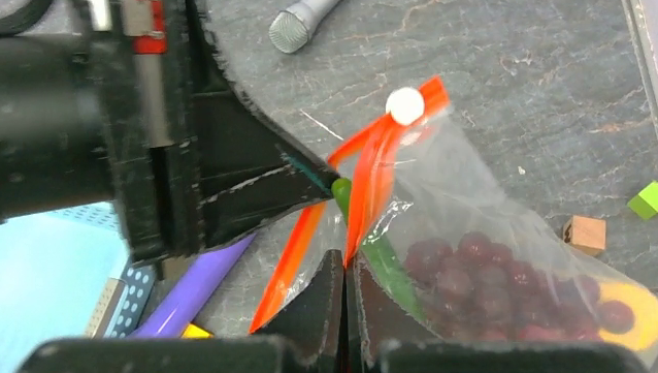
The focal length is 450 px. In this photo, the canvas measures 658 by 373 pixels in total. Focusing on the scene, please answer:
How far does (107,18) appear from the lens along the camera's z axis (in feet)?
0.39

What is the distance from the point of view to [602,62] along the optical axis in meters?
0.52

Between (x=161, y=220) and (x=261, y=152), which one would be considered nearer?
(x=161, y=220)

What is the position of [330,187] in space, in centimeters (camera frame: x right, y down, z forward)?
(0.1, 0.1, 21.5)

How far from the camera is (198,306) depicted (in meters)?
0.44

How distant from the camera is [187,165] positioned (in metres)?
0.15

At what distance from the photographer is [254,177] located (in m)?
0.19

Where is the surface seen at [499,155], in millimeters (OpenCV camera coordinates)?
(188, -34, 484)

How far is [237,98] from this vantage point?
169 millimetres

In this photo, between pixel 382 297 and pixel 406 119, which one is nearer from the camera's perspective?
pixel 382 297

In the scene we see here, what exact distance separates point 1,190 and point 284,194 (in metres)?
0.10

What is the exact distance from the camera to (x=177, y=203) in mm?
156

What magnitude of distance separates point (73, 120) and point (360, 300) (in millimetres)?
100

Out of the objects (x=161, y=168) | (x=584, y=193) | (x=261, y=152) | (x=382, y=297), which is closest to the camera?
(x=382, y=297)

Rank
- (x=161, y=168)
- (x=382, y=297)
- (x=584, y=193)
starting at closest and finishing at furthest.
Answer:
1. (x=382, y=297)
2. (x=161, y=168)
3. (x=584, y=193)

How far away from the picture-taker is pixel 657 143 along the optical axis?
0.46 meters

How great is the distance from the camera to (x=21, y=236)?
522mm

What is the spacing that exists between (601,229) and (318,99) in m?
0.34

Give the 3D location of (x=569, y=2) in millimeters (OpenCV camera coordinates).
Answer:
(307, -233, 560)

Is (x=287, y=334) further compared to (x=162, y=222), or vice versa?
(x=162, y=222)

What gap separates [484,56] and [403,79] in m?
0.10

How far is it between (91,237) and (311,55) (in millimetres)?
340
